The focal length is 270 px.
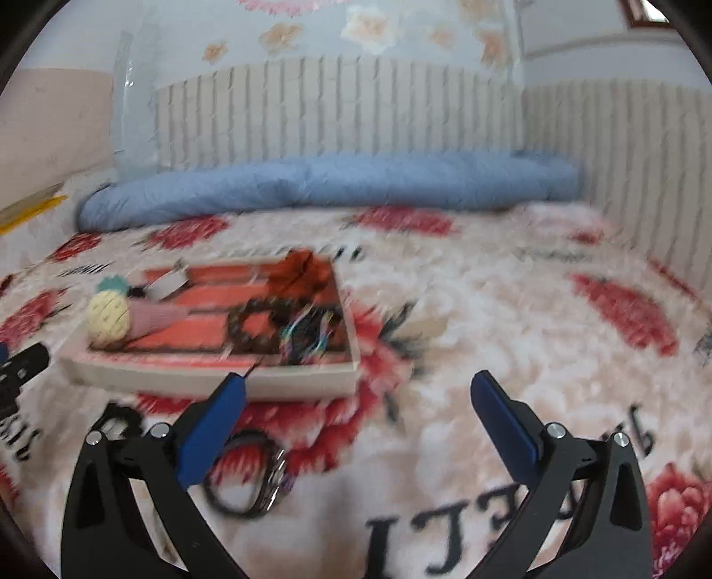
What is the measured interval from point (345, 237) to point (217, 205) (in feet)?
1.513

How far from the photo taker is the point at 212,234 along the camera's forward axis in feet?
1.964

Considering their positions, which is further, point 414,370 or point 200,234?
point 200,234

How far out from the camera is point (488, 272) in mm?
408

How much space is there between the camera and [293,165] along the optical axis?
777 mm

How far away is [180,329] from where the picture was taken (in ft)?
0.874

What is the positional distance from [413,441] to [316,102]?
122.5 cm

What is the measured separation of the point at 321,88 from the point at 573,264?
1.125m

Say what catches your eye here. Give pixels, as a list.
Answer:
- tray (214,378)
- dark cord necklace (250,477)

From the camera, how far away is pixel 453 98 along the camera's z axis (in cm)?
97.6

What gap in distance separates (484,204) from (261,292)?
73.4cm

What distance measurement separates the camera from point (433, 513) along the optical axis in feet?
0.404

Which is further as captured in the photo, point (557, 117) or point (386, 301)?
point (557, 117)

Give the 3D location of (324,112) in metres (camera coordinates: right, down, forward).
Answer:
(-0.140, -0.768, 0.986)

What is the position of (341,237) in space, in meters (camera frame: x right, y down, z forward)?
(-0.031, -0.109, 0.535)

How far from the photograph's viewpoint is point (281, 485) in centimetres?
13.0

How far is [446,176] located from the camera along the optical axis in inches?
29.85

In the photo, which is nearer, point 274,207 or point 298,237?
point 298,237
